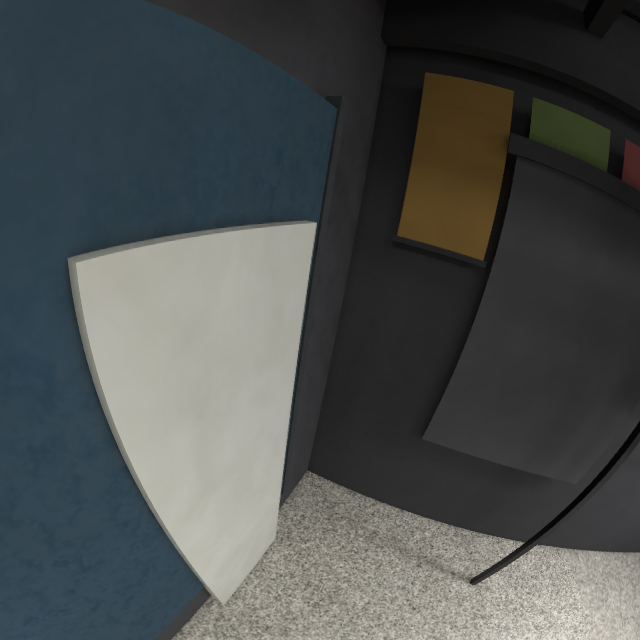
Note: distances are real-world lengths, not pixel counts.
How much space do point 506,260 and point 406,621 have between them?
2410 mm

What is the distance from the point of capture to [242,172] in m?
0.55

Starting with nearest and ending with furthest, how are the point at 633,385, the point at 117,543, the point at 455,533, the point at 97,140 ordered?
1. the point at 97,140
2. the point at 117,543
3. the point at 633,385
4. the point at 455,533

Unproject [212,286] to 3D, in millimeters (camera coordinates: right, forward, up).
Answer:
(-211, 543, 66)

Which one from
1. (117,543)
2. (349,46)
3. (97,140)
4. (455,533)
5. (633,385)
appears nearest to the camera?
(97,140)

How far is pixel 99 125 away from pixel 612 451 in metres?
2.82

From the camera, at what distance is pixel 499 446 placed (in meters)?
1.47

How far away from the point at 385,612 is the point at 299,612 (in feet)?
1.98

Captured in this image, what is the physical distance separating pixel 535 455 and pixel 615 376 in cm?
71.2

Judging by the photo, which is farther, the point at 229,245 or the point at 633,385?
the point at 633,385

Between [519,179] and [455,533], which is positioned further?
[455,533]

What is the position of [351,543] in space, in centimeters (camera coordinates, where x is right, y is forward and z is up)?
(24.7, 181.7, -175.5)

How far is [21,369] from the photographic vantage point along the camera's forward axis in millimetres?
247

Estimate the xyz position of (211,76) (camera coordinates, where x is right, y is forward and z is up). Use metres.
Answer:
(-0.194, 0.368, 0.435)

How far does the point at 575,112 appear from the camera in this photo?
79.7cm

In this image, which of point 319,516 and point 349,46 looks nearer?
point 349,46

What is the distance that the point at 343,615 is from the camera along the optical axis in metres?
1.25

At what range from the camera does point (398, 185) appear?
138.4cm

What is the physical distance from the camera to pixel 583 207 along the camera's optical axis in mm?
901

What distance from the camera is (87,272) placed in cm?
29.5

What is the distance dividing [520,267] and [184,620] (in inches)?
109.32

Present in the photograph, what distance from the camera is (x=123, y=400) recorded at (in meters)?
0.40

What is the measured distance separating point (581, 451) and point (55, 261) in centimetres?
242.6
